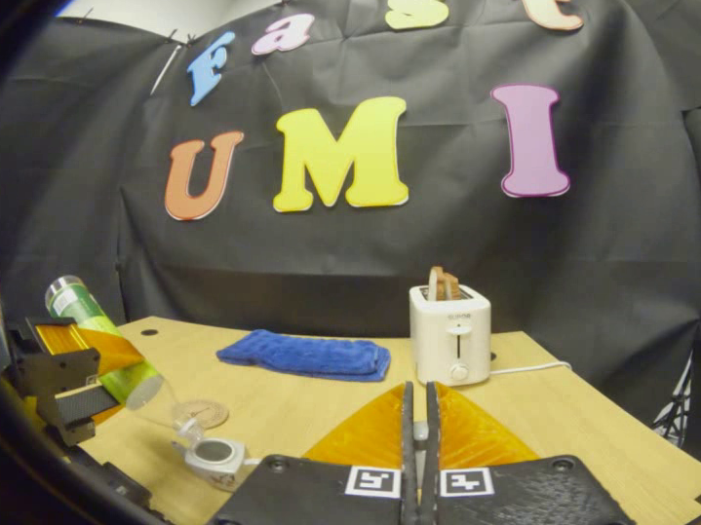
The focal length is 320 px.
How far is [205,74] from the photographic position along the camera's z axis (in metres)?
0.914

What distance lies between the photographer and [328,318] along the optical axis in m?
0.777

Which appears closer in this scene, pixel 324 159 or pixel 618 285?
pixel 618 285

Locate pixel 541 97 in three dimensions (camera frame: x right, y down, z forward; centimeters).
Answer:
(39.8, -41.5, 50.8)

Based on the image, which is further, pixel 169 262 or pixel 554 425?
pixel 169 262

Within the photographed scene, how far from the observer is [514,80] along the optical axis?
1.784 feet

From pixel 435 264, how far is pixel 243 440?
540mm

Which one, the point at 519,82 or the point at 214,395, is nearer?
the point at 214,395

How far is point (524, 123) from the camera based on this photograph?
53.3 centimetres

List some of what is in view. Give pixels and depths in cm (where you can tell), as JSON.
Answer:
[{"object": "table", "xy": [578, 433], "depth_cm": 24.8}, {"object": "teapot", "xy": [213, 453]}, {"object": "bottle", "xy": [100, 341]}, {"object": "blue cloth", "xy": [305, 356], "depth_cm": 61.9}, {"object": "toaster", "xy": [449, 334], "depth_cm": 44.5}]

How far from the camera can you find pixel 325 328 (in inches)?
30.95

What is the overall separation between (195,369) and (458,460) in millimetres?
637

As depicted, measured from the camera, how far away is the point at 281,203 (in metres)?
0.779

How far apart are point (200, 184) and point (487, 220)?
32.18 inches

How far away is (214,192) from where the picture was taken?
84.4cm

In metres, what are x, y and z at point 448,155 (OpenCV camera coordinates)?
(0.209, -0.268, 0.631)

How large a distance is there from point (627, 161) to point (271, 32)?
119.6cm

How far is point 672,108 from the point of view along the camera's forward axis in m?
0.337
